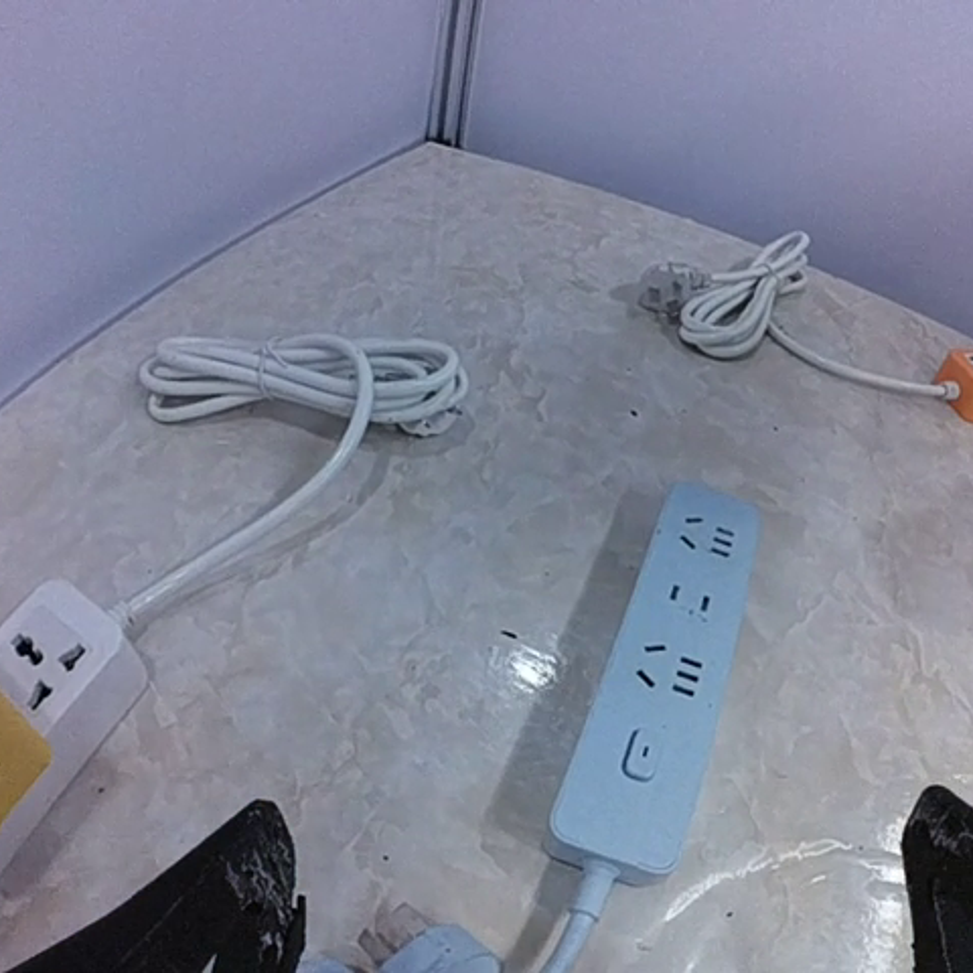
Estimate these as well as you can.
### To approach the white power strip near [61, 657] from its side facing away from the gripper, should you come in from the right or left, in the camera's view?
left

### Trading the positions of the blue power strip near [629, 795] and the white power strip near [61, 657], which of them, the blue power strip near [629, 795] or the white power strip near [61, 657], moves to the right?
the white power strip

